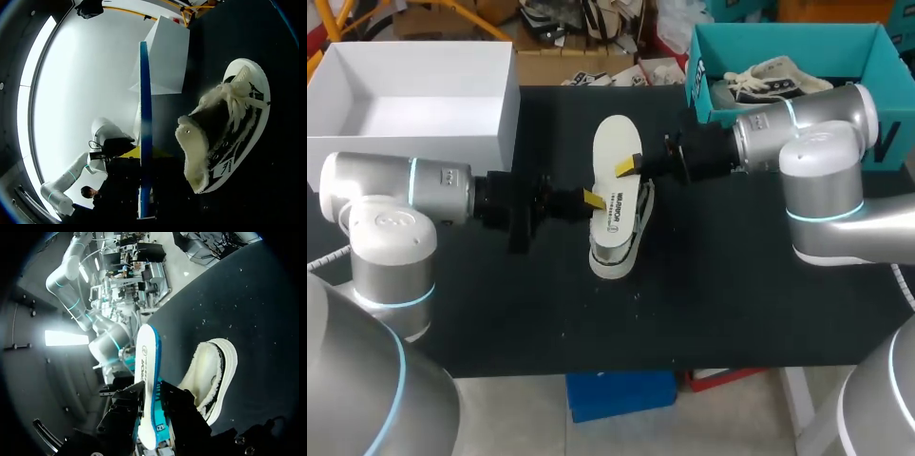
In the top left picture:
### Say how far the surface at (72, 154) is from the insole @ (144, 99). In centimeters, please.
That's roughly 193.2 cm.

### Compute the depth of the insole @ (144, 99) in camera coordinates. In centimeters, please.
It's 8.0 cm away.

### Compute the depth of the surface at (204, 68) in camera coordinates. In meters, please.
The depth is 0.255 m.

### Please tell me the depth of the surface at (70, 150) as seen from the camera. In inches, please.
Depth: 52.1 in.

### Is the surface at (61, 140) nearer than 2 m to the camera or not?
yep

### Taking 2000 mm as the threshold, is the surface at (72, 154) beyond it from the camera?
nope

